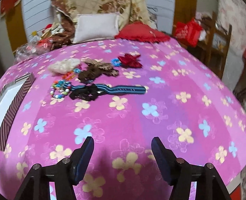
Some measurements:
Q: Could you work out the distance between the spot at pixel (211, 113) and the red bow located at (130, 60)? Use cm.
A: 29.8 cm.
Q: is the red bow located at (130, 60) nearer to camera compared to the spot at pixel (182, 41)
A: Yes.
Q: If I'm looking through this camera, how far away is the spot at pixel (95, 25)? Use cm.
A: 80.1 cm.
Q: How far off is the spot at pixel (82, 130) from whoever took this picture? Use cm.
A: 19.0 cm.
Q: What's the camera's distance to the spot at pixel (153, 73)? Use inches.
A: 13.3 in.
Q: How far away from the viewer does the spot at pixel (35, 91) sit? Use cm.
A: 28.7 cm.
